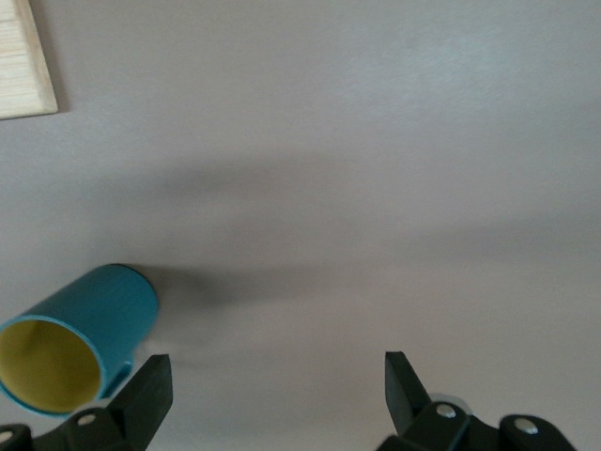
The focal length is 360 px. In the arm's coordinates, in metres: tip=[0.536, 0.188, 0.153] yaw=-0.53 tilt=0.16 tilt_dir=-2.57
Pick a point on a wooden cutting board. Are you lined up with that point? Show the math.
Wooden cutting board: pixel (25, 85)
Going straight down, the gripper lands at: (301, 251)
Offset right in the picture ≈ -0.209 m
Offset up in the picture ≈ 0.136 m
Picture right, in the arm's axes = (cos(yaw), sin(yaw)) = (cos(-0.53), sin(-0.53)) = (0.863, -0.506)
Picture up, in the arm's axes = (-sin(yaw), cos(yaw)) = (0.506, 0.863)
Move = offset right · picture right + offset up · picture up = -0.209 · (0.863, -0.506) + 0.136 · (0.506, 0.863) = (-0.112, 0.223) m
New position = tip + move = (0.536, 0.188) + (-0.112, 0.223) = (0.424, 0.411) m
Length of the move = √((-0.112)² + 0.223²) = 0.250 m
Lined up (within 0.02 m)? 0.250 ≥ 0.02, so no
